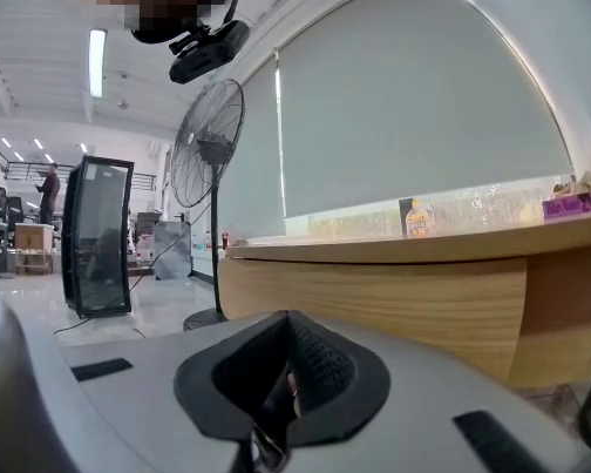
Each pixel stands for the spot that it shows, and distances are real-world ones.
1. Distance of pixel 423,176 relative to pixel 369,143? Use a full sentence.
A straight line from pixel 369,143 to pixel 423,176 would be 35.3 centimeters long.
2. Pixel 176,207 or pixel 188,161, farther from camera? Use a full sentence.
Checking pixel 176,207 against pixel 188,161, the farther from the camera turns out to be pixel 176,207.
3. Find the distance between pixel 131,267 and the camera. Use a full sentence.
Seen from the camera, pixel 131,267 lies at a depth of 229.6 centimeters.
